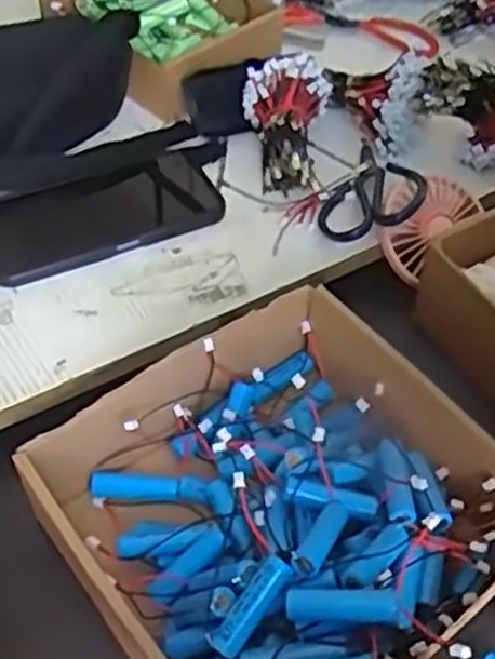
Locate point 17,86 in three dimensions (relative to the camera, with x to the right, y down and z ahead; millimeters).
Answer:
(-168, -178, 627)

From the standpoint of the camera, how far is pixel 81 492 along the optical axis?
48.9 centimetres

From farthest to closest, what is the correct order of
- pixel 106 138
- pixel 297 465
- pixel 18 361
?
pixel 106 138 → pixel 18 361 → pixel 297 465

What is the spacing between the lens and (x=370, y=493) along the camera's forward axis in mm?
439

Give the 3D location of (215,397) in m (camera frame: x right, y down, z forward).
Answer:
(-0.019, 0.041, 0.510)

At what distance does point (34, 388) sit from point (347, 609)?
0.23 meters

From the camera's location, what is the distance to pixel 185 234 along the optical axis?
23.48 inches

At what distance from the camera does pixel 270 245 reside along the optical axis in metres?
0.59

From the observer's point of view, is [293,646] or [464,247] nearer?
[293,646]

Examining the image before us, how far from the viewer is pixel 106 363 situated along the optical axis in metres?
0.52

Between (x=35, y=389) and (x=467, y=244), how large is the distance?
0.946ft

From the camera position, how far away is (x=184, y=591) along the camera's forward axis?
0.42 metres

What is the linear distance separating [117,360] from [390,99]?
0.29 m

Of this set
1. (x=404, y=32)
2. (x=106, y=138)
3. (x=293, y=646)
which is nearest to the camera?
(x=293, y=646)

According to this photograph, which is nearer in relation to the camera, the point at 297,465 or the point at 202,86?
the point at 297,465

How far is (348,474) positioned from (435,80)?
0.32 metres

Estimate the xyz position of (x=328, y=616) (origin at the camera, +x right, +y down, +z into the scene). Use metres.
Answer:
(0.036, 0.129, 0.374)

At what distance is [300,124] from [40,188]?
0.20 m

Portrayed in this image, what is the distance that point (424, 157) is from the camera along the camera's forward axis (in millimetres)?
664

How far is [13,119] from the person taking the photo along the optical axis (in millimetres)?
602

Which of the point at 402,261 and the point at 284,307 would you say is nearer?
the point at 284,307

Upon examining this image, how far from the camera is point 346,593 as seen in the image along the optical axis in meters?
0.37

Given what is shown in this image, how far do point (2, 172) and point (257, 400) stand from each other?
24.8 centimetres
